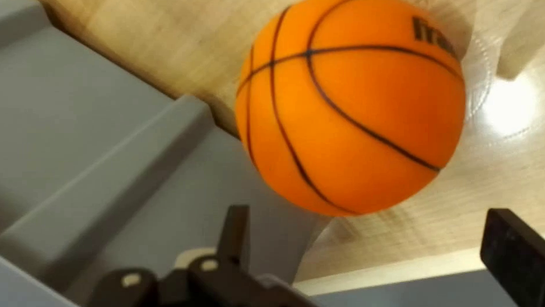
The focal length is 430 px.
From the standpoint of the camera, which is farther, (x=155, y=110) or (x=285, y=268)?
(x=155, y=110)

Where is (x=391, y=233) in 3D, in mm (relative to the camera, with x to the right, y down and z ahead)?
(82, 55, 290)

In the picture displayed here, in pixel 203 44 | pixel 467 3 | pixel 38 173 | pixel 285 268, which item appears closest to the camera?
pixel 467 3

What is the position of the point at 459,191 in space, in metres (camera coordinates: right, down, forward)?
(0.109, 0.022, 0.245)

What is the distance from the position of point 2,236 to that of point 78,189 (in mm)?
38

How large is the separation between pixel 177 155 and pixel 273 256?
0.079 m

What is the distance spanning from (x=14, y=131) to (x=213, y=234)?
11.0cm

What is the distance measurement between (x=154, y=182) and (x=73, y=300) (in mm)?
73

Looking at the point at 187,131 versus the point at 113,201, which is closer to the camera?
the point at 113,201

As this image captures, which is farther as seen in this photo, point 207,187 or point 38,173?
point 207,187

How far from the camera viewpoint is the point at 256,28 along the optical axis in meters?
0.239

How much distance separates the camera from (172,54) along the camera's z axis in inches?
10.88

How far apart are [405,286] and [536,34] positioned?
214mm

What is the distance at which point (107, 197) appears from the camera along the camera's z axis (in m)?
0.207

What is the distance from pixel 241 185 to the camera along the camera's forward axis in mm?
263

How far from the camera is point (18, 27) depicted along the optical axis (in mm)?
258

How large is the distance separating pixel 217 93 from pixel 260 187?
0.068m

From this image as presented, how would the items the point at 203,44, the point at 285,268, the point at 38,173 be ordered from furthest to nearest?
1. the point at 203,44
2. the point at 285,268
3. the point at 38,173

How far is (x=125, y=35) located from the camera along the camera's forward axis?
28.3 cm

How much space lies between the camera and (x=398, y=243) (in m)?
0.294

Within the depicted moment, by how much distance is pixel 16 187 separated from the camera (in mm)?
196

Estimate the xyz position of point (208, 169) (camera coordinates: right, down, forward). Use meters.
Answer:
(-0.038, 0.010, 0.258)

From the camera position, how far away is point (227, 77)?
270mm
